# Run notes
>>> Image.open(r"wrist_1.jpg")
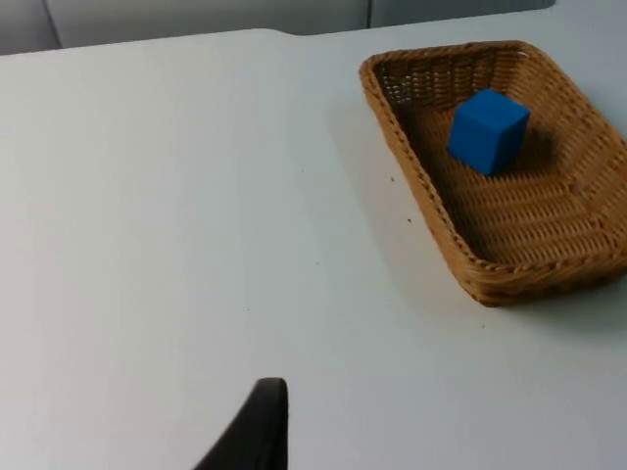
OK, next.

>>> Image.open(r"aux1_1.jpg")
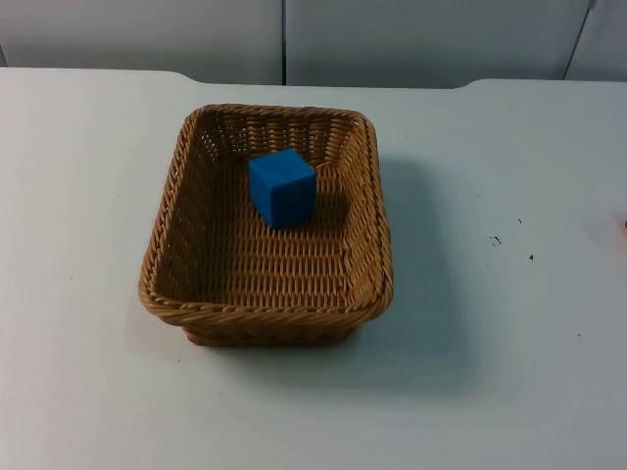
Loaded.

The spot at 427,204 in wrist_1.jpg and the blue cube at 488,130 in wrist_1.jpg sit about 111 millimeters from each other.
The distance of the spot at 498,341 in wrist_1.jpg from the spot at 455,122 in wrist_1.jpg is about 213 millimeters.
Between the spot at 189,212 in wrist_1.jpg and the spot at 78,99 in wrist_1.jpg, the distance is 218 millimeters.
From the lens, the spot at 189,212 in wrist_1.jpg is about 545 millimeters away.
